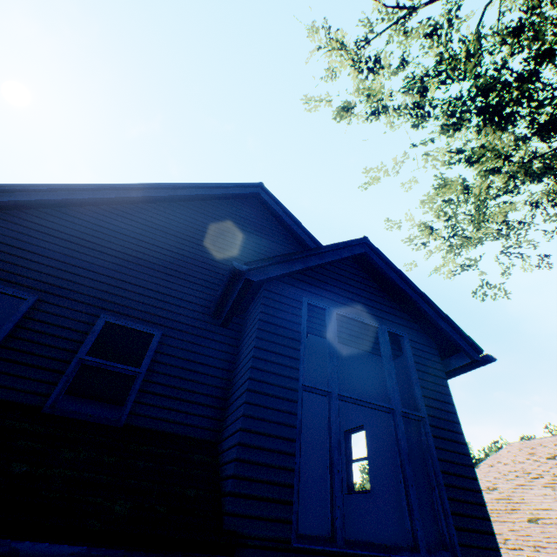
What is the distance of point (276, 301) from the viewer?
5.07 m

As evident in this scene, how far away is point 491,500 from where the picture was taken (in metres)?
11.2

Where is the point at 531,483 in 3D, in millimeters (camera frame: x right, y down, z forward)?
(9773, 7923, 10766)

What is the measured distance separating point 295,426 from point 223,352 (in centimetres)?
203

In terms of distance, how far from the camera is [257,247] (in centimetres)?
740

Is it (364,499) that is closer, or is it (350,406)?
(364,499)

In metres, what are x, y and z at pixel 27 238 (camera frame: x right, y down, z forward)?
(-4.57, -0.72, 5.07)

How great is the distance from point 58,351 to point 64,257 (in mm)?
1850

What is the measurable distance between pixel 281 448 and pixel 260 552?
990 millimetres

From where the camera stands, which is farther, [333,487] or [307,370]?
[307,370]

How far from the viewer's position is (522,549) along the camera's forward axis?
8594 mm

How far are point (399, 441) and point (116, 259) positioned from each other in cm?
605

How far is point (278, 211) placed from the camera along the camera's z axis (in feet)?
26.5

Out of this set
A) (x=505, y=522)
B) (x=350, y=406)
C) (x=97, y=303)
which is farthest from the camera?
(x=505, y=522)

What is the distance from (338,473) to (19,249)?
20.7 feet

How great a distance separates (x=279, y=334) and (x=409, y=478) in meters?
2.81

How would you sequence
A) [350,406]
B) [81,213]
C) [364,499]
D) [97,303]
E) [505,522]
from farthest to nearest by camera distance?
[505,522]
[350,406]
[364,499]
[81,213]
[97,303]

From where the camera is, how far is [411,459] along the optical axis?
18.3 ft

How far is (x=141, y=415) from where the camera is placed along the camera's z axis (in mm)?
4191

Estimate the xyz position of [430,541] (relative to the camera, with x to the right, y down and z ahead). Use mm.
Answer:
(2580, 4472, 4730)

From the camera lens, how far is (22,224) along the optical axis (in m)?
5.19

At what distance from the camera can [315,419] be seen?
1041cm

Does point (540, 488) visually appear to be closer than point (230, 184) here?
No
